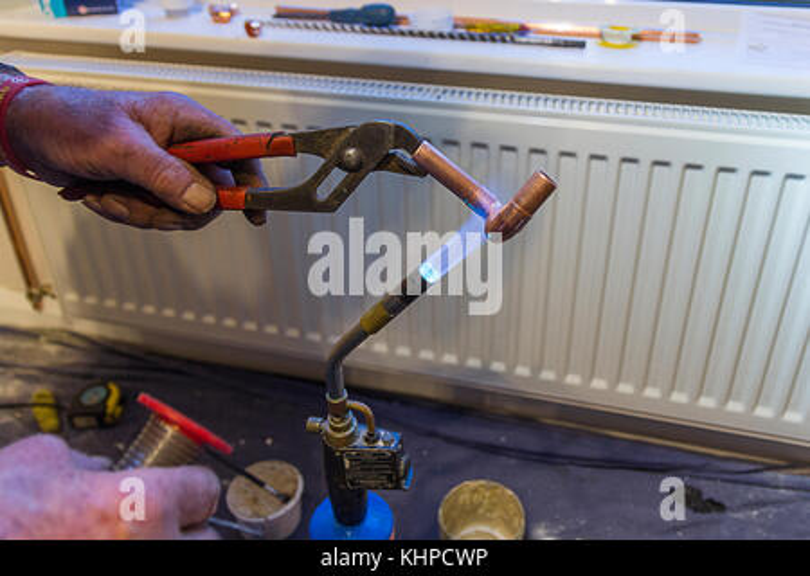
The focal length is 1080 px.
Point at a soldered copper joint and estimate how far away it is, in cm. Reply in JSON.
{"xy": [483, 197], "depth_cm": 71.5}
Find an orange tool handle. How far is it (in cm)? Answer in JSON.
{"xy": [234, 148], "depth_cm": 77.5}
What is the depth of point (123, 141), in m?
0.765
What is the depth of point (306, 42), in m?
1.081
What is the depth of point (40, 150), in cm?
79.1
